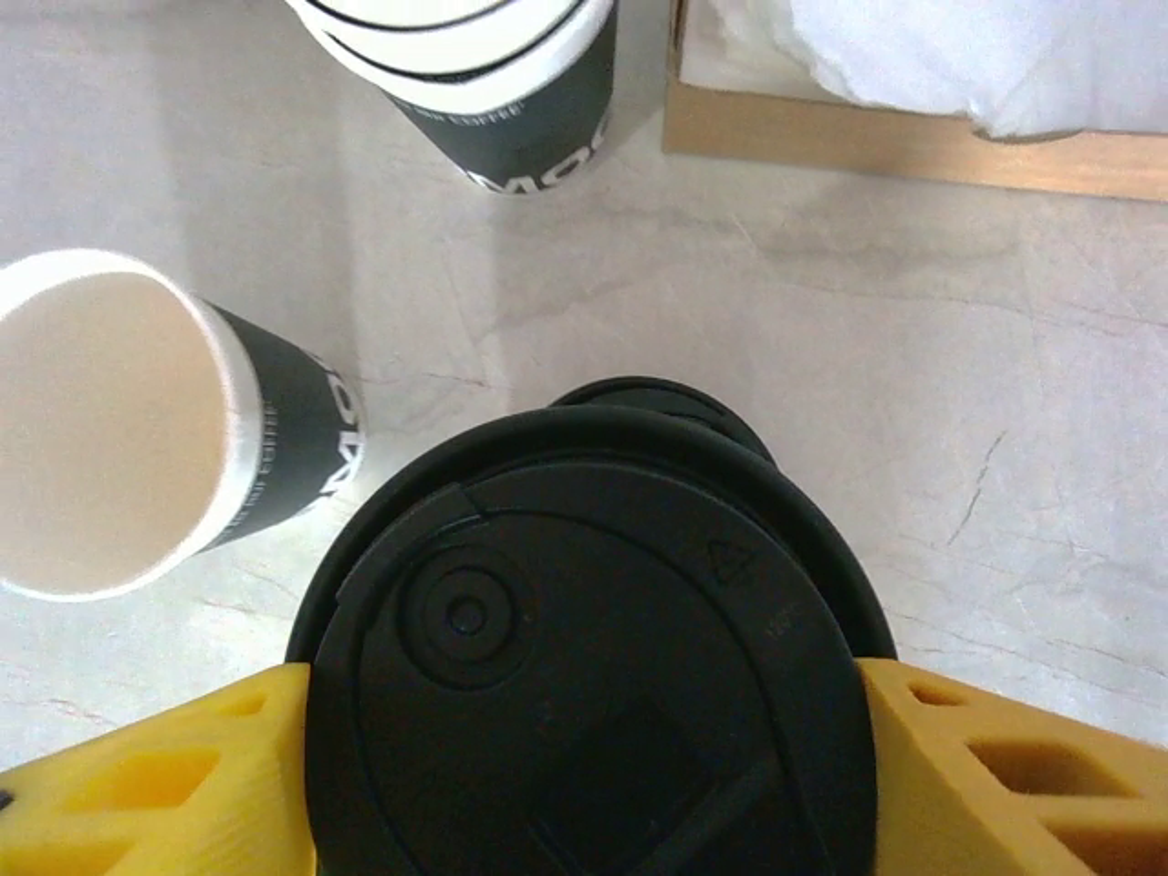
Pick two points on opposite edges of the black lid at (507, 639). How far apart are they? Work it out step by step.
True size ≈ 7.1 cm
Edge pixels: (294, 639), (844, 639)
Size in the image = 844 - 294 = 550 px
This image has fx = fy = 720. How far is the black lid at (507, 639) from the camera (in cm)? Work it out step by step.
Depth = focal length · true size / size in the image = 720 · 7.1 / 550 = 9.3 cm
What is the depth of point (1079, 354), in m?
0.254
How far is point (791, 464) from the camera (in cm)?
26.4
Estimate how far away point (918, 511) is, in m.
0.259
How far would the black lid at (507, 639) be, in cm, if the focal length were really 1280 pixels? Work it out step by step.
Depth = focal length · true size / size in the image = 1280 · 7.1 / 550 = 16.5 cm
